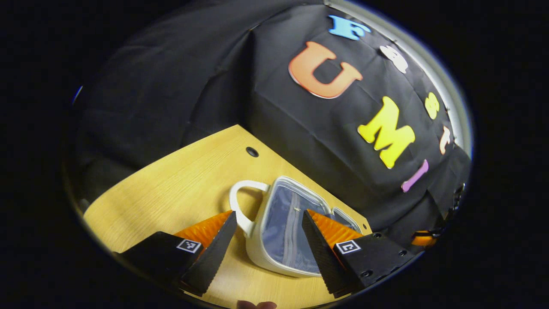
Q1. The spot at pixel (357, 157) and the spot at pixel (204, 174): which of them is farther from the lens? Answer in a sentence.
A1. Ranking the spot at pixel (357, 157) and the spot at pixel (204, 174) by depth, the farther comes out as the spot at pixel (357, 157).

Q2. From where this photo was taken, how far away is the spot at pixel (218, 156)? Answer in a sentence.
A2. The range from the camera to the spot at pixel (218, 156) is 34.5 cm.

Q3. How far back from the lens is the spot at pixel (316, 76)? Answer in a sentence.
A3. In camera coordinates, the spot at pixel (316, 76) has a depth of 47.8 cm.

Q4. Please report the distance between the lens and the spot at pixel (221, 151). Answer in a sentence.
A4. The camera sees the spot at pixel (221, 151) at a depth of 36.8 cm.

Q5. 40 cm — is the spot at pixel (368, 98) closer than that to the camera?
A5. No.

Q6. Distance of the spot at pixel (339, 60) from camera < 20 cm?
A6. No.

